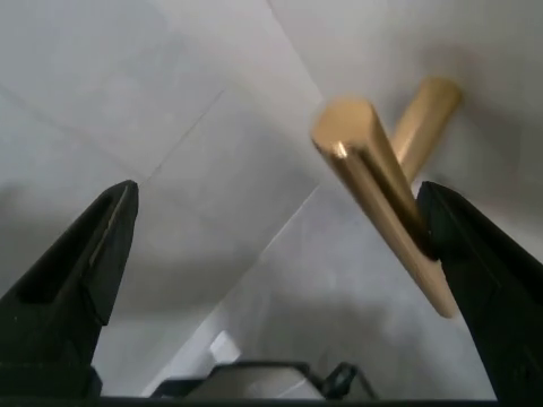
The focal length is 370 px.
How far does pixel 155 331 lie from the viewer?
0.875 metres

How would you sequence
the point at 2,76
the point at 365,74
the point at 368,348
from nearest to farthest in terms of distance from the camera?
the point at 365,74, the point at 2,76, the point at 368,348

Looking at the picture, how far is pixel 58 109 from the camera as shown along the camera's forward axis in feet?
1.606

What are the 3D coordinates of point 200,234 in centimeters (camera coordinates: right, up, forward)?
(-15.5, -6.7, 78.9)

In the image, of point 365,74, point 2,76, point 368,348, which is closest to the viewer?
point 365,74

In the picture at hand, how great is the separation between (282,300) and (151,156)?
47.0 centimetres

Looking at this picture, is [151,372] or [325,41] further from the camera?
[151,372]

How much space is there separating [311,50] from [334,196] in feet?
2.070

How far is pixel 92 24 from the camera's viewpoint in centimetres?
44.7

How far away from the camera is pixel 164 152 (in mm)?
625

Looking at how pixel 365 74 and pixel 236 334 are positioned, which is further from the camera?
pixel 236 334

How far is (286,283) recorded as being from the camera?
893 millimetres

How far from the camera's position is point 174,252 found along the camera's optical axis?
2.540 feet

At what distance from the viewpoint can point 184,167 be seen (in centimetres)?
66.8

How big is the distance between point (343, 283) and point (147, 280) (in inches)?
16.70

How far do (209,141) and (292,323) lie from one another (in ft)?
1.498

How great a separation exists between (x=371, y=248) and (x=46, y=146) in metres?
0.648

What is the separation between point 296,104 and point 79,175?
0.352m

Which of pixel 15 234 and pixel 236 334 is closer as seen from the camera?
pixel 15 234

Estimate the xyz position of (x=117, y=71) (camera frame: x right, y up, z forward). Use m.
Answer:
(-0.218, 0.186, 0.506)

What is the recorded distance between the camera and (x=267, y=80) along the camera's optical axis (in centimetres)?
46.8

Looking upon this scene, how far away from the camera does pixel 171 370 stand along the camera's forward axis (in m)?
0.979

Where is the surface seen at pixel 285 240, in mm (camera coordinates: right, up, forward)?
(32, -93, 938)
